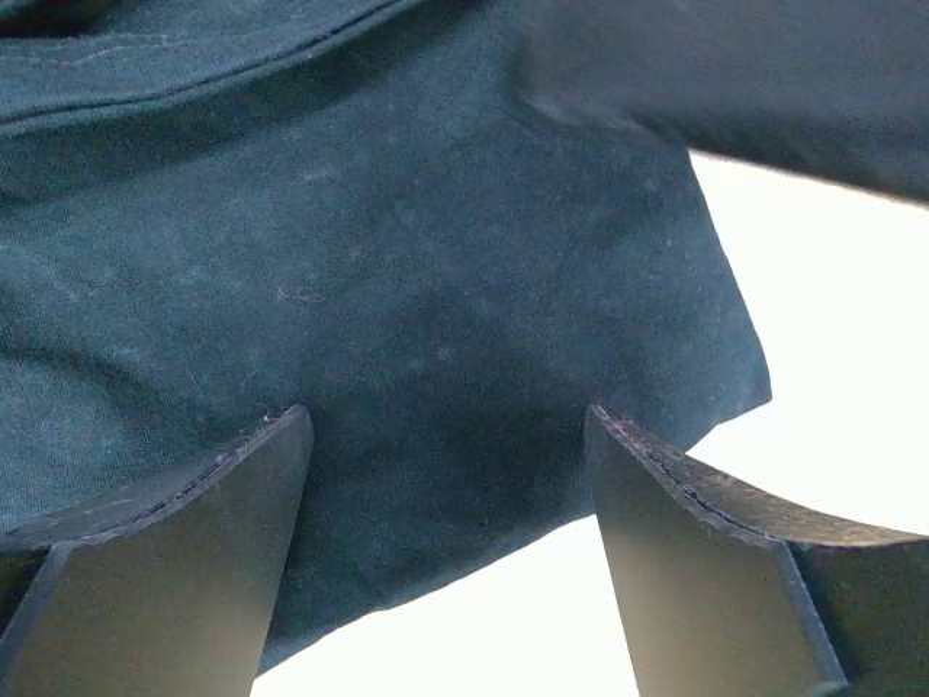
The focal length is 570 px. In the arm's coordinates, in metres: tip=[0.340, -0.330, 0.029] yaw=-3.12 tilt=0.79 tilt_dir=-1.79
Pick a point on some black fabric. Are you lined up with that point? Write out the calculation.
Black fabric: at (256, 224)
Where the gripper would land if it went straight down: (442, 414)
Offset right in the image ≈ -0.045 m
Offset up in the image ≈ 0.050 m
Image right, in the arm's axes = (cos(yaw), sin(yaw)) = (cos(-3.12), sin(-3.12)) = (-1.000, -0.022)
Image up, in the arm's axes = (-sin(yaw), cos(yaw)) = (0.022, -1.000)
Move = offset right × image right + offset up × image up = -0.045 × (-1.000, -0.022) + 0.050 × (0.022, -1.000) = (0.046, -0.049) m
Goal = tip + move = (0.340, -0.330) + (0.046, -0.049) = (0.386, -0.379) m
Length of the move = √(0.046² + (-0.049)²) = 0.067 m
Lined up (within 0.02 m)? 0.067 ≥ 0.02, so no
